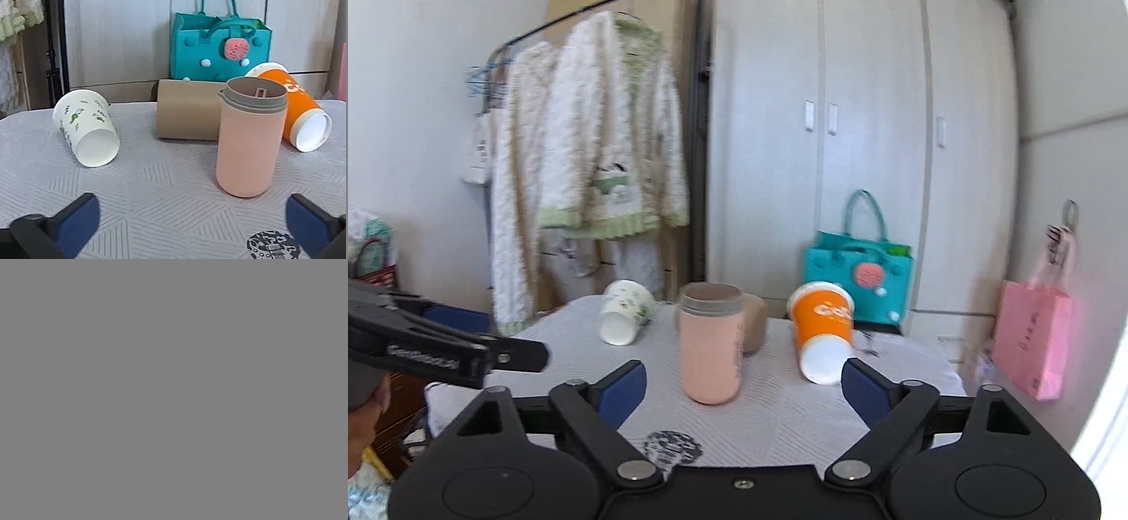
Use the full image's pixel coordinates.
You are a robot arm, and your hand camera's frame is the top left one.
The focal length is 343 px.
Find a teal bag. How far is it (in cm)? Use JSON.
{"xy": [219, 52], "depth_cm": 94.9}
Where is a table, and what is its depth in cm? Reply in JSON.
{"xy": [167, 202], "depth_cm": 32.6}
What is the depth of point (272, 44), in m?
1.21
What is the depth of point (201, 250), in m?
0.27
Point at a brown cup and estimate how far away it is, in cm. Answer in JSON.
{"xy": [188, 115], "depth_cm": 40.5}
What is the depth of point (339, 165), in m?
0.40
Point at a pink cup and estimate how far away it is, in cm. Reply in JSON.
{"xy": [249, 138], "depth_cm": 30.1}
